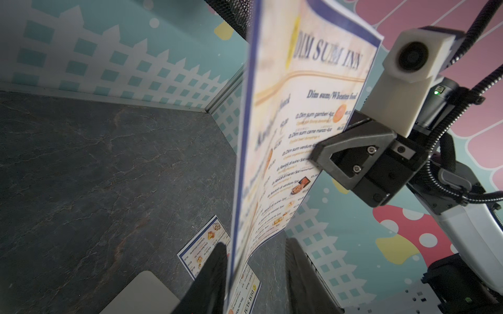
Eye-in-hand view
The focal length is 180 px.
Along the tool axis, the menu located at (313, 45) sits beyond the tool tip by 2 cm.
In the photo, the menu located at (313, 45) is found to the right of the gripper.
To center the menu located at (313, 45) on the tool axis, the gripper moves 3 cm to the right and 9 cm up.
